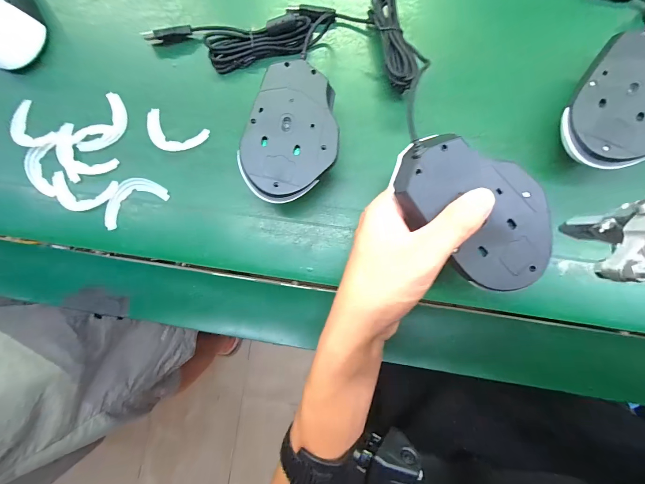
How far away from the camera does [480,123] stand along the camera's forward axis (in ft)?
0.920

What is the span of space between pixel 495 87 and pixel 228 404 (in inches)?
51.47

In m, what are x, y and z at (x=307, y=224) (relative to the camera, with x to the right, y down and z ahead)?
(-0.013, -0.016, 0.273)

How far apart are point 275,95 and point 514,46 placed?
0.234m

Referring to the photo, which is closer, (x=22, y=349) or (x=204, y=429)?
(x=22, y=349)

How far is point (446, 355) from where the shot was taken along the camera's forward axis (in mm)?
246

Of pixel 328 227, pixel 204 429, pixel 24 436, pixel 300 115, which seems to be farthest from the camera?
pixel 204 429

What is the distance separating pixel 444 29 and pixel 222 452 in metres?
1.473

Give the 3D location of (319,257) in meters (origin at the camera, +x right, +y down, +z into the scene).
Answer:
(-0.003, 0.014, 0.269)

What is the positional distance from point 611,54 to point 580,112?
0.057 m

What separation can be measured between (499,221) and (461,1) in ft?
0.795

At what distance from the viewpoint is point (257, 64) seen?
299 mm

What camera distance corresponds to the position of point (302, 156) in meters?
0.240

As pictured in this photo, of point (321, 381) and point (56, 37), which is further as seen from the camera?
point (56, 37)

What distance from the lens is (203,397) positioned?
1.150 m

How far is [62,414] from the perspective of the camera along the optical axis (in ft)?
1.153

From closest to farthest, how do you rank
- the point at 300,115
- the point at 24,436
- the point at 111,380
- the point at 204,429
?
the point at 300,115 → the point at 24,436 → the point at 111,380 → the point at 204,429

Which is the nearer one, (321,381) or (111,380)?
(321,381)

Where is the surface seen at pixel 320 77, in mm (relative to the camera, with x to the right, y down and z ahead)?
(-2, -136, 248)

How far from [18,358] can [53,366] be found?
38 millimetres

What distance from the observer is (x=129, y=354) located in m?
0.476

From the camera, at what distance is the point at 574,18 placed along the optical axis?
0.278 m

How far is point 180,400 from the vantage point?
44.64 inches
